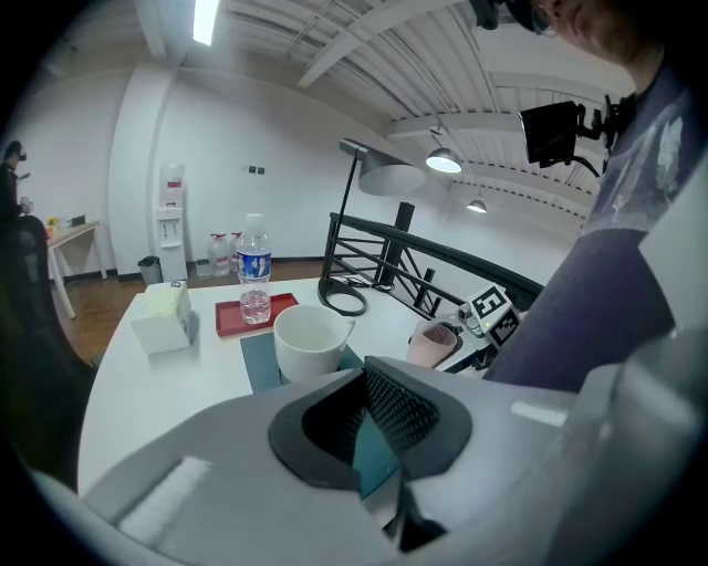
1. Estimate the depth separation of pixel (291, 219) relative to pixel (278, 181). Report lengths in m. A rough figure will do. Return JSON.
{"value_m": 0.3}
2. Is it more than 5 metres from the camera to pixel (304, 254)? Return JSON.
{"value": false}
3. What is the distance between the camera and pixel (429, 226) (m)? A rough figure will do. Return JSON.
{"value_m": 4.6}
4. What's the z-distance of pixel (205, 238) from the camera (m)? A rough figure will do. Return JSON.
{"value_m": 1.7}
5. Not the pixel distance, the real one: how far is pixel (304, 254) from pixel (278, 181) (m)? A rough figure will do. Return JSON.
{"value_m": 1.2}
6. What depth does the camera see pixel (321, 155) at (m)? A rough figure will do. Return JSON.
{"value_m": 2.3}
